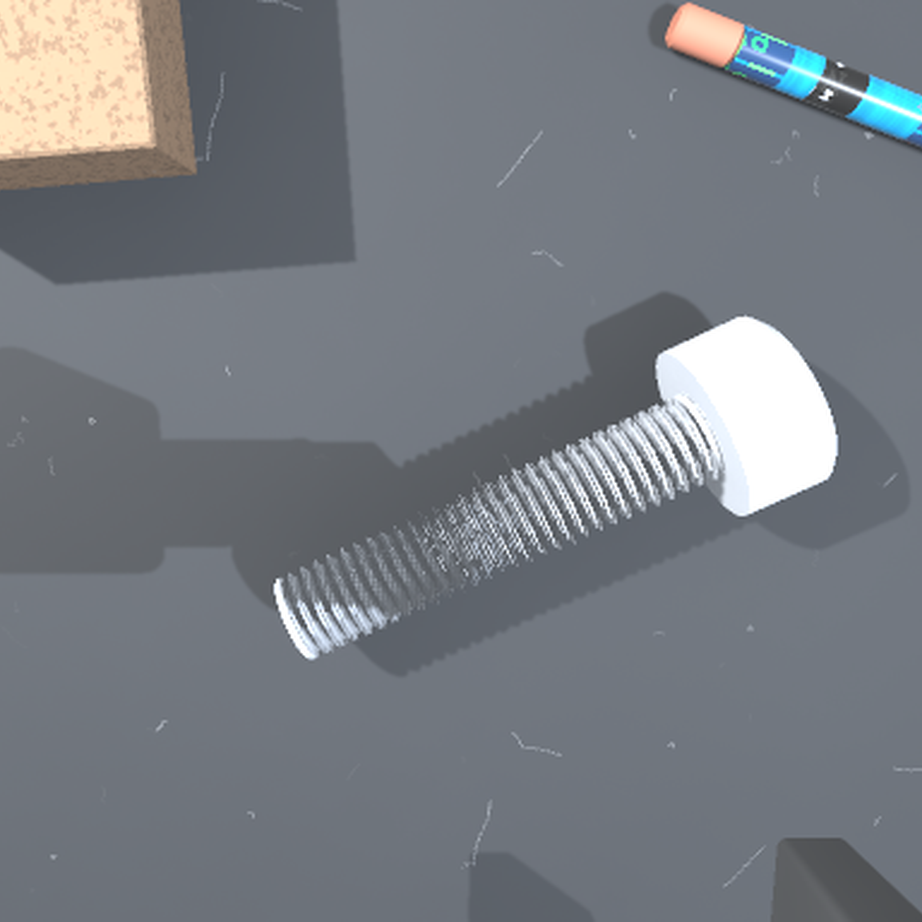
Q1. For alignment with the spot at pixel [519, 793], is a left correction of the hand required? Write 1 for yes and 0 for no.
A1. 0

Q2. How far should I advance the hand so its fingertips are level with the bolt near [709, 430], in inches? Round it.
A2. approximately 3 in

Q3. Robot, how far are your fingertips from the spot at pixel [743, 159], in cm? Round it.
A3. approximately 17 cm

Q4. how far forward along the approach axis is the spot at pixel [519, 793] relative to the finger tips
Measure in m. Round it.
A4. approximately 0.10 m

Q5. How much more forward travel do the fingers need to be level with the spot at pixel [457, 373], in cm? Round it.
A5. approximately 10 cm

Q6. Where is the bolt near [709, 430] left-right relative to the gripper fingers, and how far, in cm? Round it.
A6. right 7 cm

